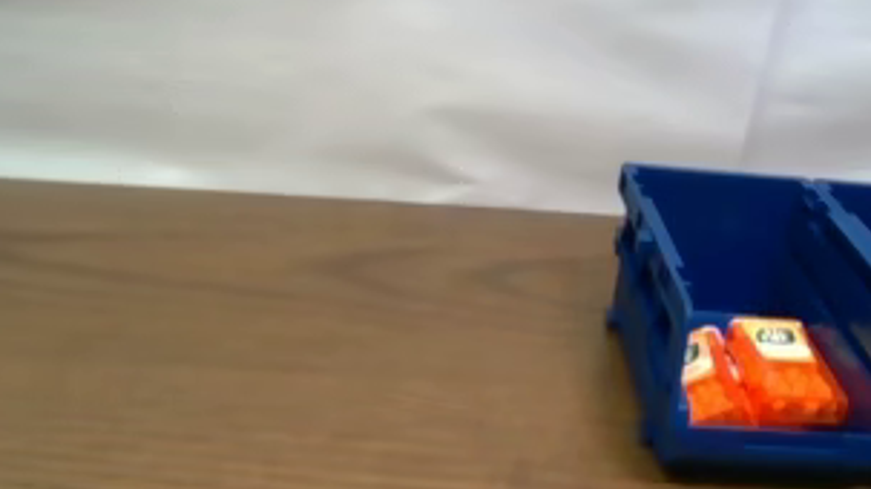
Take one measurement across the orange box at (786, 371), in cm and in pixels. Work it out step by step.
Physical size ~ 3.6 cm
Endpoints: (745, 388), (820, 359)
Size in pixels = sqrt((820 - 745)**2 + (388 - 359)**2) = 80 px
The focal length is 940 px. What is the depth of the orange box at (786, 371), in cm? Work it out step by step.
Depth = focal length * physical size / size in pixels = 940 * 3.6 / 80 = 42.3 cm
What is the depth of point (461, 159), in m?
0.59
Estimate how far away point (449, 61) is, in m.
0.55
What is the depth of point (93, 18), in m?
0.54
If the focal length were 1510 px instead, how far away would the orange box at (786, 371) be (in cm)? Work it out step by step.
Depth = focal length * physical size / size in pixels = 1510 * 3.6 / 80 = 68.0 cm
